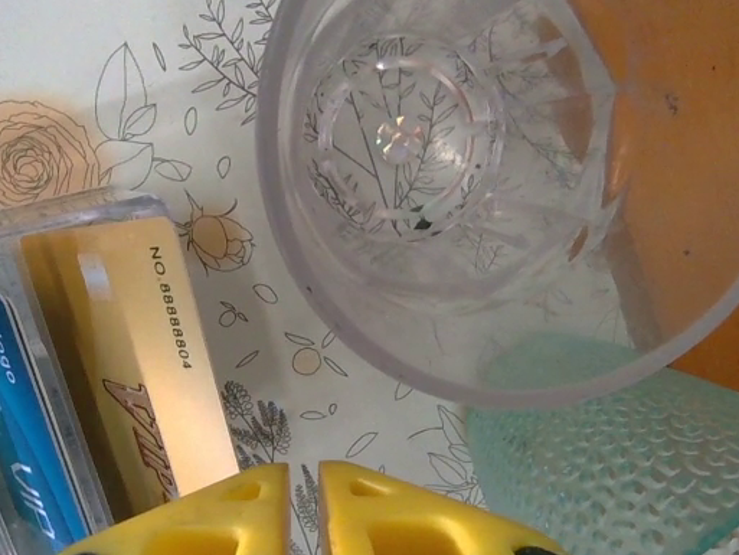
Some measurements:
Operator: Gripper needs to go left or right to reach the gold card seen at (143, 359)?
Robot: It's left for the gold card seen at (143, 359).
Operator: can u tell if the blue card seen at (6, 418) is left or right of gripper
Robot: Left.
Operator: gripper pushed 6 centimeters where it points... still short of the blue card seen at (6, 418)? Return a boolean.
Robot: false
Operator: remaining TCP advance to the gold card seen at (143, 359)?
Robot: Close to 0.028 meters.
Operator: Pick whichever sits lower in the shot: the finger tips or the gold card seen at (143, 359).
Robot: The finger tips are lower in the shot.
